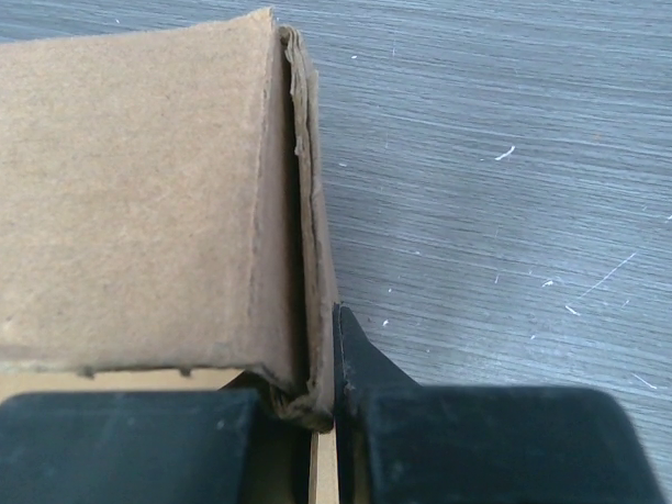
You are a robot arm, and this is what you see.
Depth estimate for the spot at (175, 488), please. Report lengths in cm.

I'd say 3.0 centimetres.

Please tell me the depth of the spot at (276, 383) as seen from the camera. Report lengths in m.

The camera is 0.080 metres from the spot at (276, 383).

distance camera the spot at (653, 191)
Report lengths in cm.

Roughly 22.2 centimetres.

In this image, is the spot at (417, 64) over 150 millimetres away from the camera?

yes

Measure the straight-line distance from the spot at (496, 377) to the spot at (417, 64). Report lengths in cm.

I'd say 17.6 centimetres.

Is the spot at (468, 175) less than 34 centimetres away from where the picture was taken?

yes

